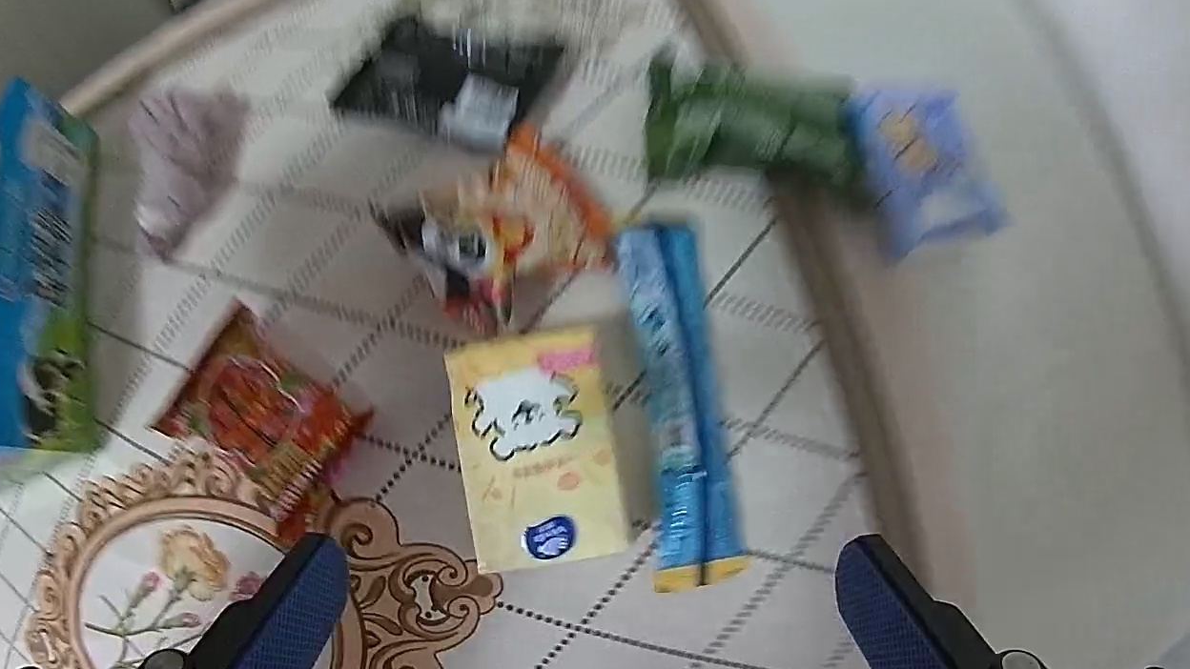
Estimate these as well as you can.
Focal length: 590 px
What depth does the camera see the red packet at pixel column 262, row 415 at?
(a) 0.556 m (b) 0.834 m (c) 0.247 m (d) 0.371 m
(c) 0.247 m
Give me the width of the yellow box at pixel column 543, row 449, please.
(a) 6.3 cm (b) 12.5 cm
(a) 6.3 cm
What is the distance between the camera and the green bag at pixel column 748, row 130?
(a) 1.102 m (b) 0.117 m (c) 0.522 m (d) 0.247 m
(d) 0.247 m
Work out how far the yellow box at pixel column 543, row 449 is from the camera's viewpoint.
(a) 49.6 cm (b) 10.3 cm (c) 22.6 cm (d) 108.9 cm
(c) 22.6 cm
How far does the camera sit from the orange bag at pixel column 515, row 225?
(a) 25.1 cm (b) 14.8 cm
(a) 25.1 cm
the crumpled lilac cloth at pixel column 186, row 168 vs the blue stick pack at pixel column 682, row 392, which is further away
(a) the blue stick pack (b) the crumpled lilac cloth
(b) the crumpled lilac cloth
